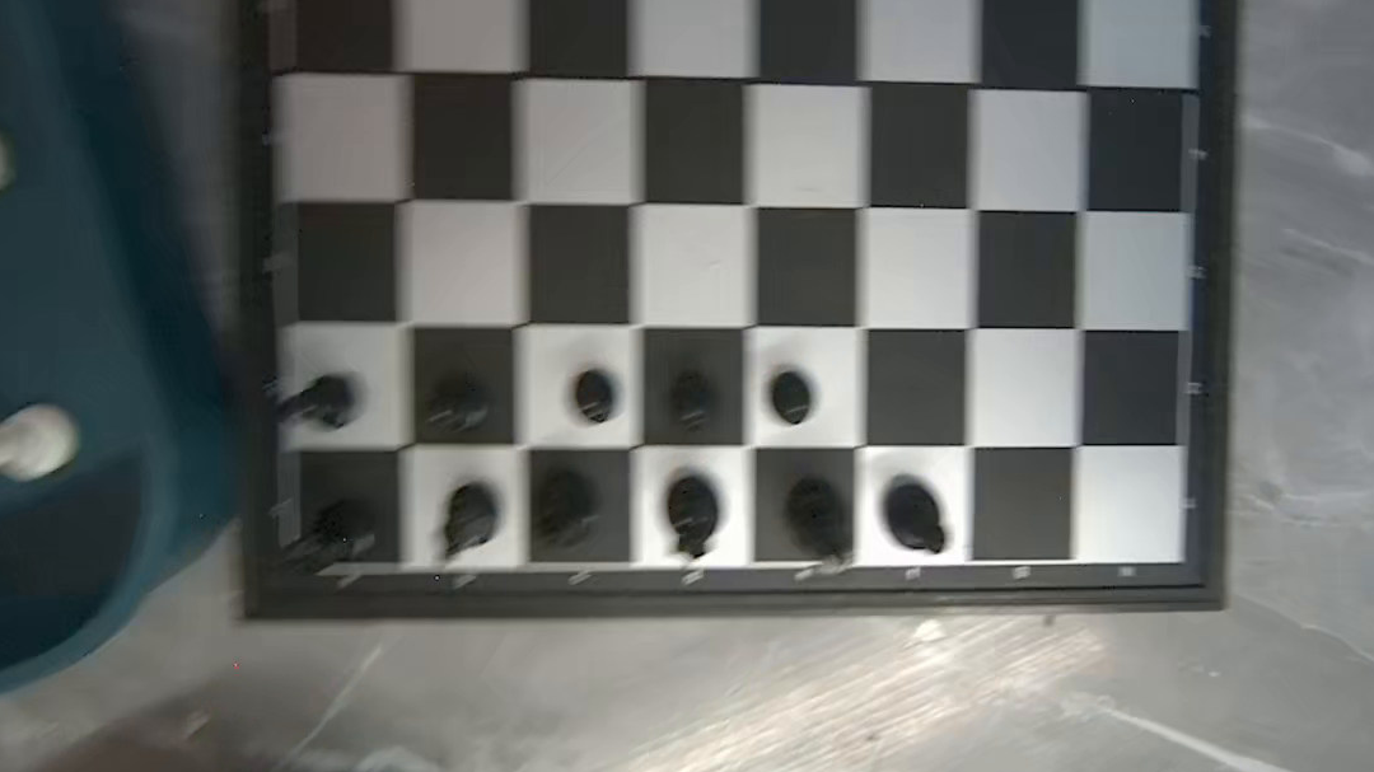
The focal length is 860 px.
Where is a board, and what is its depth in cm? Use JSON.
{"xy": [693, 14], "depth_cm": 26.7}
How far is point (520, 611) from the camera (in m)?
0.269
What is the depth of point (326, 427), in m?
0.260
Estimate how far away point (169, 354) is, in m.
0.235
